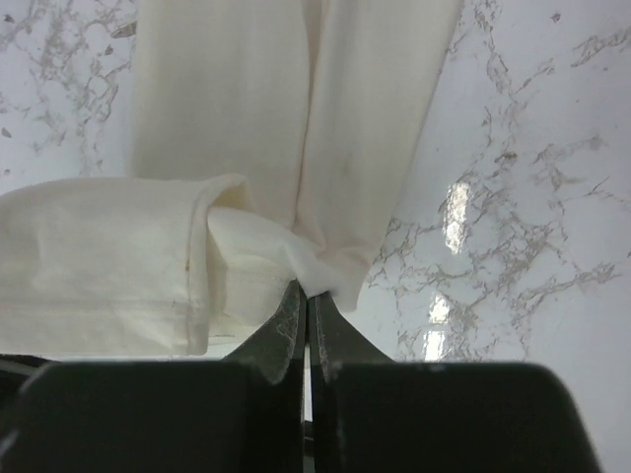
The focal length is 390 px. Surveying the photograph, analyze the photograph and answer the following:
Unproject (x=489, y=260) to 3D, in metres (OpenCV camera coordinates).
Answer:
(0.119, 0.016, 0.259)

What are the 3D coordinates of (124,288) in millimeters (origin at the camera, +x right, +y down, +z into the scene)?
(-77, 21, 156)

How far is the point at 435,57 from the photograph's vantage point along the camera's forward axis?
239mm

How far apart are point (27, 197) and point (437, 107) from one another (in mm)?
229

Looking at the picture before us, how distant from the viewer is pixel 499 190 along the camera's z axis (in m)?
0.248

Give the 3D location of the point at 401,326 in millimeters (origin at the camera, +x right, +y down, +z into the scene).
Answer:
(65, 66, 284)

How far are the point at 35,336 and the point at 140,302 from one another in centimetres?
5.0

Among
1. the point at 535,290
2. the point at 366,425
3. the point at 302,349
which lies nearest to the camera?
the point at 366,425

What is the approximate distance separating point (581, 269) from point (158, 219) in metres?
0.255

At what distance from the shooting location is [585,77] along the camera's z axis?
22.3cm

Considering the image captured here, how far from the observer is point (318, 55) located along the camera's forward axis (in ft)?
0.834

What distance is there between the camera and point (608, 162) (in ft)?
0.755

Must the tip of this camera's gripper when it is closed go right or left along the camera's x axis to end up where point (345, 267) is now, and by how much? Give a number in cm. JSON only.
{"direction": "right", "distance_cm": 2.5}

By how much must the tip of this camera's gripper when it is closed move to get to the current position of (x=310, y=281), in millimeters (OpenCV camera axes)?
(1, -6, -16)

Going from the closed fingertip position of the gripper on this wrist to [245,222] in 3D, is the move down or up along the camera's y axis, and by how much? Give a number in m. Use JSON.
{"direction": "up", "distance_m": 0.027}

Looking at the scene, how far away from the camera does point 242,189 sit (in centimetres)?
18.1

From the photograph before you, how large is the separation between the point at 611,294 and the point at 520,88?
5.70 inches

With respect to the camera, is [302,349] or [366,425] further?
[302,349]

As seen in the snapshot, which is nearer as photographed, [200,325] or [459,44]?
[200,325]

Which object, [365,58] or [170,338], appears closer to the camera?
[170,338]

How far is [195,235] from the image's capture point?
0.490 feet

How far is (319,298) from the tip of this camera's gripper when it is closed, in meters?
0.025

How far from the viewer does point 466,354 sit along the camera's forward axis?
0.910ft

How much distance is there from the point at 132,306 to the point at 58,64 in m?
0.254

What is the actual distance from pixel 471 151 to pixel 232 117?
16.5 centimetres

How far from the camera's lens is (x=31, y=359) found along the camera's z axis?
384 millimetres

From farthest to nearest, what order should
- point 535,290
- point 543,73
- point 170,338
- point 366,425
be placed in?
point 535,290, point 543,73, point 170,338, point 366,425
